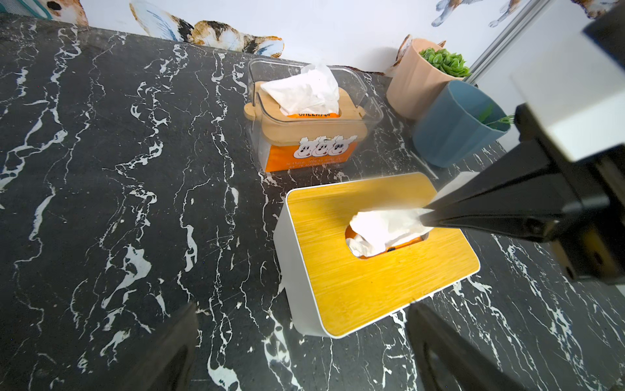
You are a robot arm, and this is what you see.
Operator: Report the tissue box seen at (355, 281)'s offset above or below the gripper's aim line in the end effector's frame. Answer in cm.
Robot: 6.6 down
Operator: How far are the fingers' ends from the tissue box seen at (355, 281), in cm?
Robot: 11.1
